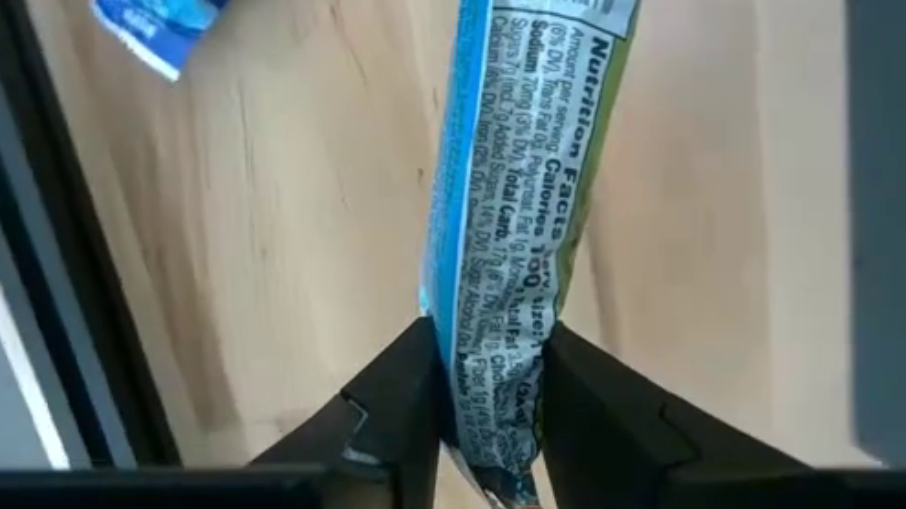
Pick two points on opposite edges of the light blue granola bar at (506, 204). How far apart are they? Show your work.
Physical span ≈ 2.3 cm
Opposite edges: (432, 194), (584, 216)
Span in pixels = √((584 - 432)² + (216 - 194)²) = 154 px
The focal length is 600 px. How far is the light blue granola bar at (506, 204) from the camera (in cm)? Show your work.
Depth = focal length · physical span / span in pixels = 600 · 2.3 / 154 = 9.0 cm
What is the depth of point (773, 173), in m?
0.160
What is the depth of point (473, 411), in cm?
8.8
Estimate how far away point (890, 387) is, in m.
0.175
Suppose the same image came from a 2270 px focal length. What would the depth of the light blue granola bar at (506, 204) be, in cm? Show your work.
Depth = focal length · physical span / span in pixels = 2270 · 2.3 / 154 = 33.9 cm
